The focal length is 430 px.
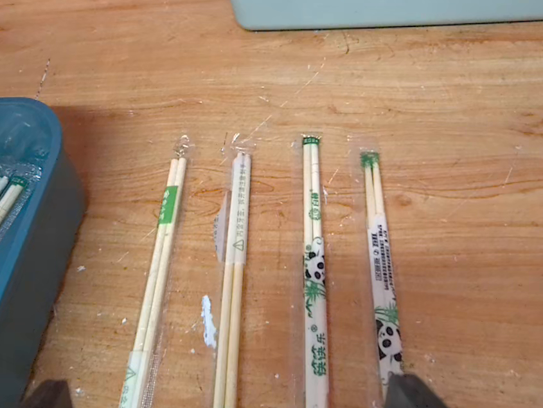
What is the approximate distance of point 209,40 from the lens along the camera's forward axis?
0.38 m

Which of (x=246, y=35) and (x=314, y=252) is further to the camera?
(x=246, y=35)

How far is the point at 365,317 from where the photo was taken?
24.4 centimetres

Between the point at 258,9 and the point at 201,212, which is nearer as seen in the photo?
the point at 201,212

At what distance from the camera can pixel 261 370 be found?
0.23m

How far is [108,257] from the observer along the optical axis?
27.3 centimetres

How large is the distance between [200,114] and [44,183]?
0.440 ft

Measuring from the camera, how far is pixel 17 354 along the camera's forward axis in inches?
8.58

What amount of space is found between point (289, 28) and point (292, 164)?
12.9cm

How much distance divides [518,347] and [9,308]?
0.25 m

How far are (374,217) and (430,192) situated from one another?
40mm

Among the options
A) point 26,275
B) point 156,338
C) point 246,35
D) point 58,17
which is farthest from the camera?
point 58,17

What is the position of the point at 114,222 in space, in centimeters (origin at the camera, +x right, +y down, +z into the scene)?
(-10.8, 1.1, 28.6)

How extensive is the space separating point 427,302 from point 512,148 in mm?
116

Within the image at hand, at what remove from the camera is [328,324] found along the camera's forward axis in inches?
9.63

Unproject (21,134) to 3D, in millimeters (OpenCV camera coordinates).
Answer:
(-176, -45, 283)

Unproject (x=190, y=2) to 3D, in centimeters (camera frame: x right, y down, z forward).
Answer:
(-8.3, -19.0, 41.1)

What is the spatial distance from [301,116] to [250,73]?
0.06 meters

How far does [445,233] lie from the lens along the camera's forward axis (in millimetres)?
265

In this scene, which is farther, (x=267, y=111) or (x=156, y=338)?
(x=267, y=111)

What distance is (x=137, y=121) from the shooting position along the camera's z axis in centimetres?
33.3

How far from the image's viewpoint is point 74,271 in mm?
270

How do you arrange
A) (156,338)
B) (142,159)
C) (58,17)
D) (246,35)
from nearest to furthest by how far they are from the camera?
(156,338) < (142,159) < (246,35) < (58,17)
